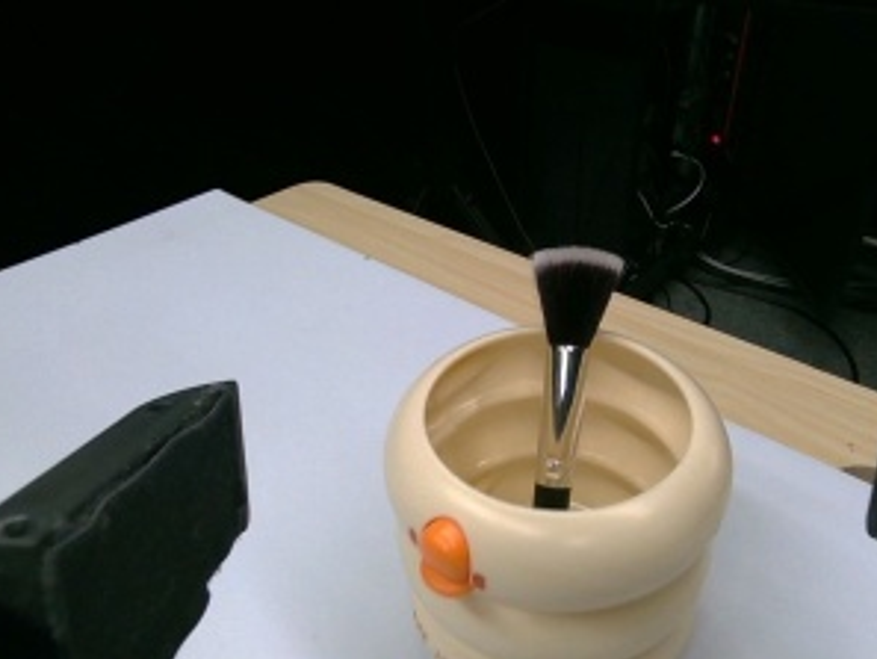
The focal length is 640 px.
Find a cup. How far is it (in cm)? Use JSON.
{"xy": [556, 592], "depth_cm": 16.2}
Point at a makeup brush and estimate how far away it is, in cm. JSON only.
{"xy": [577, 270], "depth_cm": 20.1}
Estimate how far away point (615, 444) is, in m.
0.245
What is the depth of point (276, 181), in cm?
107.6
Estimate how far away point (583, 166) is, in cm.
133.9
